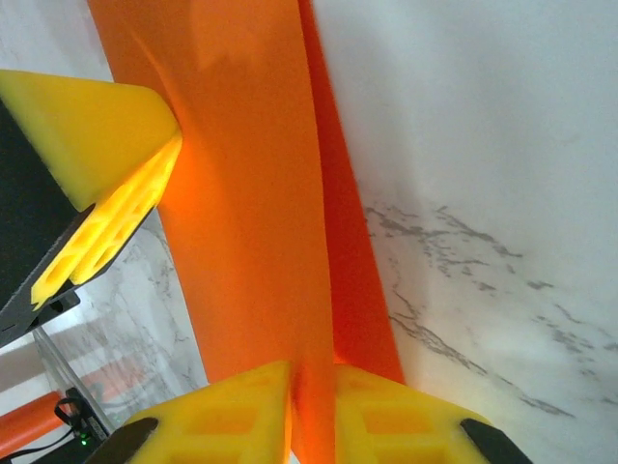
the surface at x=462, y=402 depth estimate (cm): 7.5
the surface at x=106, y=420 distance from lens (cm): 36.9
the surface at x=365, y=322 distance from viewpoint (cm): 8.6
point-to-point distance the surface at x=365, y=322–the surface at x=462, y=402 (cm): 2.5
